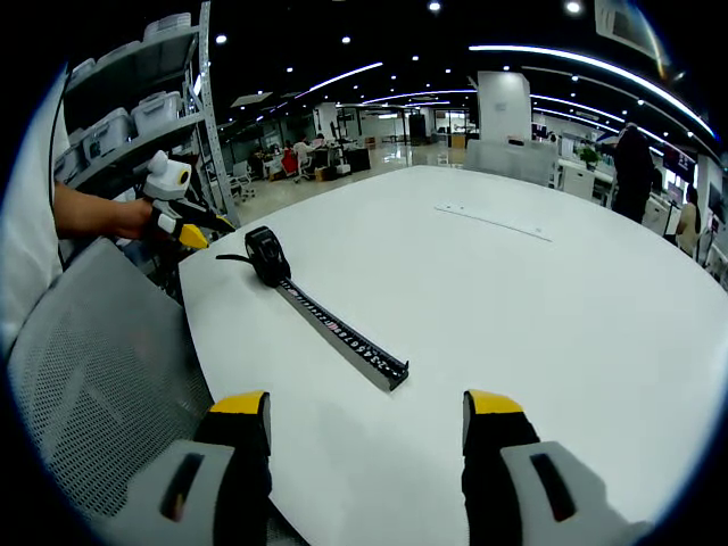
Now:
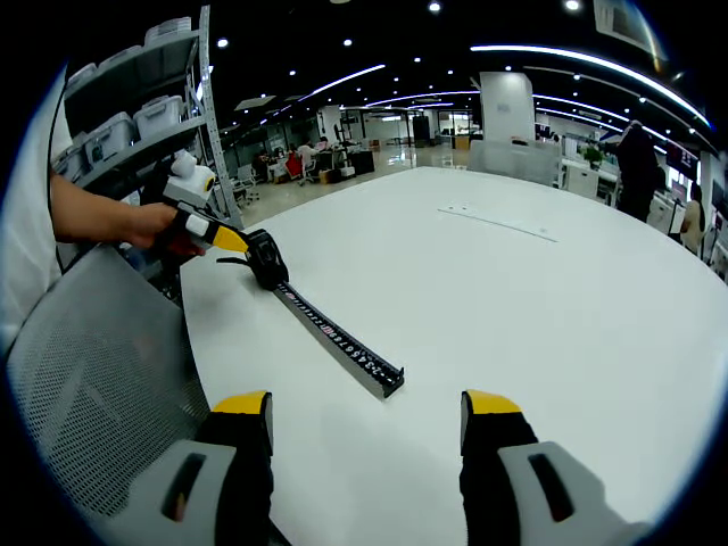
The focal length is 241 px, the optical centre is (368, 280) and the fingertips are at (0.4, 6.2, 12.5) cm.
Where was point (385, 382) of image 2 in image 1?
[390, 376]
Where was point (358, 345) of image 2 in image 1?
[363, 340]
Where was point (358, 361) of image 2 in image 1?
[364, 355]
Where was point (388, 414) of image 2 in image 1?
[391, 409]
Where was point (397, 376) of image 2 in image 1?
[403, 369]
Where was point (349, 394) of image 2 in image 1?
[353, 388]
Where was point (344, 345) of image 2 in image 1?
[349, 340]
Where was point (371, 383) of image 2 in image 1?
[377, 377]
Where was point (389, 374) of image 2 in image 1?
[394, 368]
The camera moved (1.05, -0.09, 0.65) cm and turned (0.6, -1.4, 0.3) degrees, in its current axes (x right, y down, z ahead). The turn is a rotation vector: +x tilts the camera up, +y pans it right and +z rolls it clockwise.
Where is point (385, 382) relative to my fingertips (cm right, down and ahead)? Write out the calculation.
Match in image 1: (390, 376)
Lens distortion: small
Without the rotation = (390, 376) rotated by (-0.6, 1.4, -0.3) degrees = (397, 379)
Parallax in x = 397 - 385 = 12 px
Pixels from centre = 397 - 368 = 29 px
Depth = (focal length * move right - pixels from centre * move ahead) / parallax = (241 * 1.05 - 29 * 0.65) / 12 = (253.05 - 18.85) / 12 = 234.2 / 12 = 19.5 cm
Right of the camera ~ 1.4 cm
Down from the camera ~ 8.8 cm
From the fingertips = (right, down, depth) - fingertips = (1.4, 8.8, 19.5) - (0.4, 6.2, 12.5) = (1.0, 2.6, 7.0) cm
Is that point where the fingertips would close? no
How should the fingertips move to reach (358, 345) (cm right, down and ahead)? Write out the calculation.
Match in image 1: (363, 340)
Lens distortion: small
Without the rotation = (363, 340) rotated by (-0.6, 1.4, -0.3) degrees = (369, 343)
Parallax in x = 369 - 358 = 11 px
Pixels from centre = 369 - 368 = 1 px
Depth = (focal length * move right - pixels from centre * move ahead) / parallax = (241 * 1.05 - 1 * 0.65) / 11 = (253.05 - 0.65) / 11 = 252.4 / 11 = 22.9 cm
Right of the camera = (x - centre x) * depth / focal length = (358 - 368) * 22.9 / 241 = -1.0 cm
Down from the camera = (y - centre y) * depth / focal length = (345 - 280) * 22.9 / 241 = 6.2 cm
From the fingertips = (right, down, depth) - fingertips = (-1.0, 6.2, 22.9) - (0.4, 6.2, 12.5) = (-1.4, 0.0, 10.4) cm
Is that point where the fingertips would close? no
